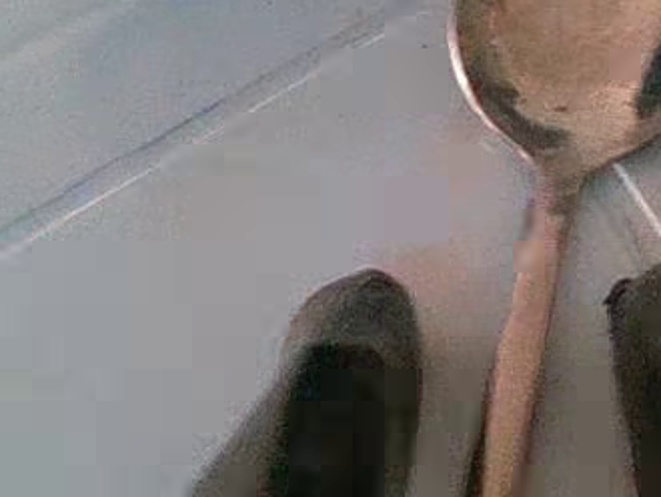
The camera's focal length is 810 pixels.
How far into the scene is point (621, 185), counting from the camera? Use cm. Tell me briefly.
From the viewpoint of this photo, point (621, 185) is 10.7 cm away.

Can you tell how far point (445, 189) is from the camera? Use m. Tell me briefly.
From where the picture was taken, point (445, 189) is about 0.113 m away.

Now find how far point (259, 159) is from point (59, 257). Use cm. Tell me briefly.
The Euclidean distance from point (59, 257) to point (259, 159) measures 3.3 cm.

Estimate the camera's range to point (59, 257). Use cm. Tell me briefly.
From the lens, point (59, 257) is about 12.8 cm away.

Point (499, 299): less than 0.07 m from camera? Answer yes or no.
No.

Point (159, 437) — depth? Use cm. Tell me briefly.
The distance from the camera to point (159, 437) is 10.9 cm.

